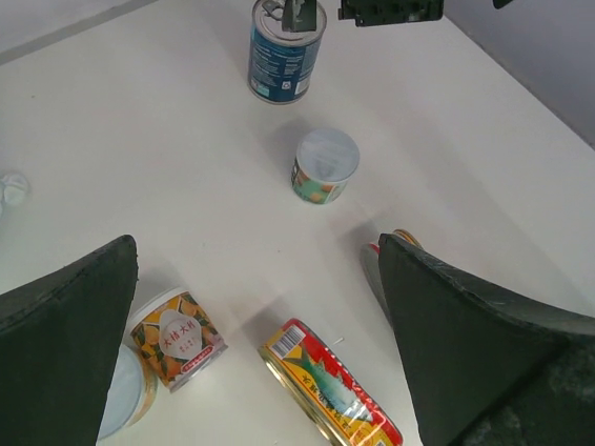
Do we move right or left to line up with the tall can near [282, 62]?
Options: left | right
right
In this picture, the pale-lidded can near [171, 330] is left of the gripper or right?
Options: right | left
left
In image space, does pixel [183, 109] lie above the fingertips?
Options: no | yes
yes
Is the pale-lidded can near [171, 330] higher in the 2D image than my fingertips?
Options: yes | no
no
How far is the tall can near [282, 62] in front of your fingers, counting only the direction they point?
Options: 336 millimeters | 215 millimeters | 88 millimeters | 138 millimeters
336 millimeters
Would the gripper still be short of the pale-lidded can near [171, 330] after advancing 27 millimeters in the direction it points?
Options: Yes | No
Yes
